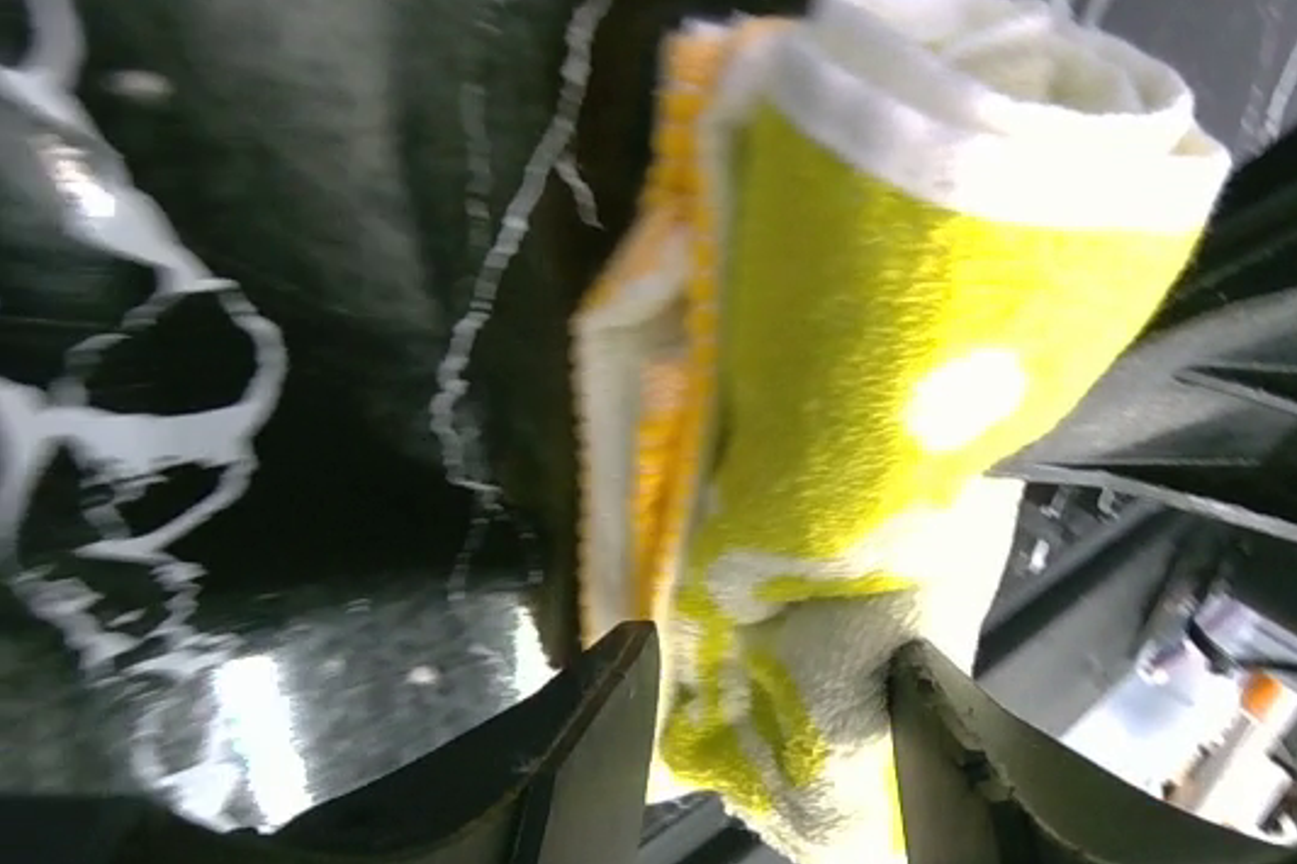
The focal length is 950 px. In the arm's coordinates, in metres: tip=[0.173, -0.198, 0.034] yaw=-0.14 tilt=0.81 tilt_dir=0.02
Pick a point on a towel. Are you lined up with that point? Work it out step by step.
Towel: pixel (930, 195)
Spot straight below the gripper: (767, 645)
Gap right in the image ~ 0.004 m
Gap up in the image ~ 0.078 m
Image right, in the arm's axes = (cos(yaw), sin(yaw)) = (cos(-0.14), sin(-0.14)) = (0.990, -0.140)
Image up, in the arm's axes = (-sin(yaw), cos(yaw)) = (0.140, 0.990)
Move = gap right * image right + gap up * image up = 0.004 * (0.990, -0.140) + 0.078 * (0.140, 0.990) = (0.015, 0.077) m
Goal = tip + move = (0.173, -0.198) + (0.015, 0.077) = (0.188, -0.121) m
Length of the move = sqrt(0.015**2 + 0.077**2) = 0.078 m
Lined up (within 0.02 m)? 0.078 >= 0.02, so no
